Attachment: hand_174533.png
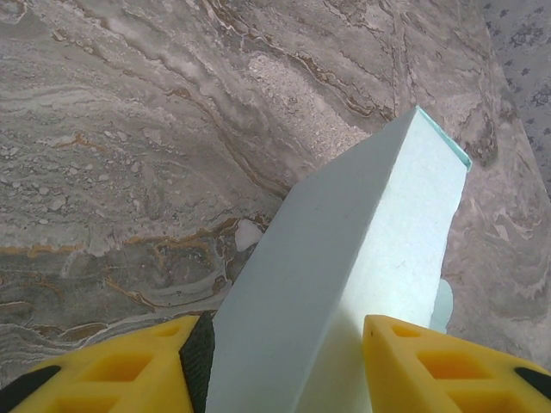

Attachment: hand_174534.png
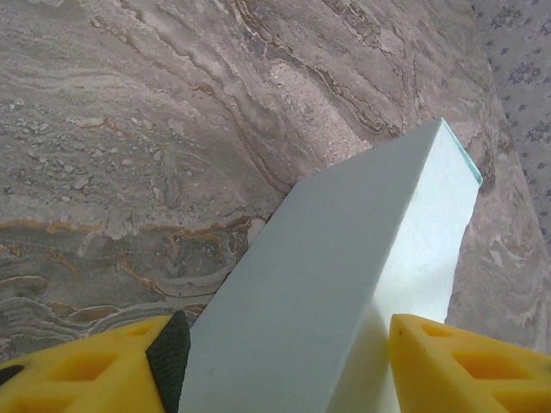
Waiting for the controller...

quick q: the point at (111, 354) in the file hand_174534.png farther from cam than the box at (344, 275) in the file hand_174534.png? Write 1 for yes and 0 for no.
0
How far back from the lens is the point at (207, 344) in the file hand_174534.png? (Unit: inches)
5.4
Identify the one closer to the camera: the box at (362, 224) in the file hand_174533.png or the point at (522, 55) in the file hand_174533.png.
box at (362, 224) in the file hand_174533.png
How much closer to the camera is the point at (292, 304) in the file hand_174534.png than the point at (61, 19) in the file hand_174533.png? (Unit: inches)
1.9
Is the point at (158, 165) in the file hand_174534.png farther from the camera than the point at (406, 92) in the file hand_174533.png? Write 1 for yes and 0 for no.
0
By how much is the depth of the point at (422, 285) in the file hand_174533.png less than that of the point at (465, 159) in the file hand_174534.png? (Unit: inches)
1.6
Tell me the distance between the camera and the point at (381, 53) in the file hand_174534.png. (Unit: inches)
13.7
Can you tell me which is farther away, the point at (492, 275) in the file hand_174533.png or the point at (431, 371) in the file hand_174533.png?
point at (492, 275) in the file hand_174533.png
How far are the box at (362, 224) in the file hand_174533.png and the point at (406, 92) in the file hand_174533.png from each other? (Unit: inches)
11.4
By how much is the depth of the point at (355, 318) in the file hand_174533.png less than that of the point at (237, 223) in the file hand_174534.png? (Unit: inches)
3.8
